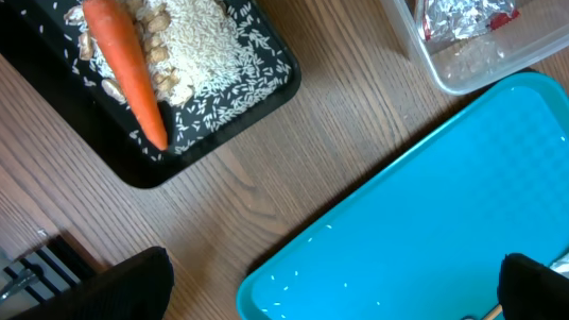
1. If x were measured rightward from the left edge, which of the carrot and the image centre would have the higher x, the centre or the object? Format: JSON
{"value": "the centre"}
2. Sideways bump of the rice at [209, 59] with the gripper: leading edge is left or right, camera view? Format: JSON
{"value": "left"}
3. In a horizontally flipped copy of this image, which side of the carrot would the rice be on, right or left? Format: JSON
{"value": "left"}
